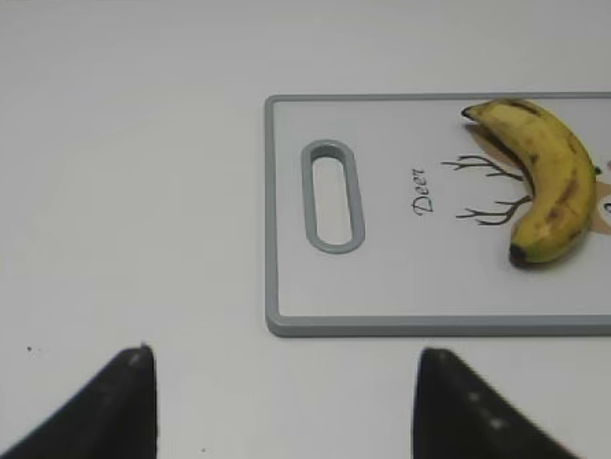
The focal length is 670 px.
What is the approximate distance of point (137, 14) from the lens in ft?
2.071

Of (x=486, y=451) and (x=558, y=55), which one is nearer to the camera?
(x=486, y=451)

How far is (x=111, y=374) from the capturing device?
10.4 centimetres

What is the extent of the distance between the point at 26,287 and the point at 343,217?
211mm

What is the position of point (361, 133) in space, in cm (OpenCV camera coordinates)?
(4.3, -7.3, 51.6)

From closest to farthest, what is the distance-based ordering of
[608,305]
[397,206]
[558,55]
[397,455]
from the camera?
[397,455], [608,305], [397,206], [558,55]

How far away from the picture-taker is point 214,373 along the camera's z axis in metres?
0.384

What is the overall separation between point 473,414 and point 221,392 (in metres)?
0.298

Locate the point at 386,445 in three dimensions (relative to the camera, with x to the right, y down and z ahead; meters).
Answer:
(0.042, 0.113, 0.360)

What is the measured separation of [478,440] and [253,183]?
1.328 feet

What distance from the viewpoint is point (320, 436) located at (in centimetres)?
36.2

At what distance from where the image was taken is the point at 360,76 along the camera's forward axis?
57.2 cm

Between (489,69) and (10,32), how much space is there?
0.430m

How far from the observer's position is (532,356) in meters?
0.398

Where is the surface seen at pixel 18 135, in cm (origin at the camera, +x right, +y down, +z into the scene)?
(-22.2, -7.3, 51.3)

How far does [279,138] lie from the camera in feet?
1.676

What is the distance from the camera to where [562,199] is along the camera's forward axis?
43.0 centimetres

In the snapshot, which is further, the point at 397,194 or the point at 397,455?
the point at 397,194

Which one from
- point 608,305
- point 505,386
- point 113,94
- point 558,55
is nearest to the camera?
point 505,386

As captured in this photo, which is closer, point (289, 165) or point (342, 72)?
point (289, 165)

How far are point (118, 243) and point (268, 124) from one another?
0.154 m

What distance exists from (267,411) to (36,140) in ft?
0.940

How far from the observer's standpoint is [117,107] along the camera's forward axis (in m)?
0.538
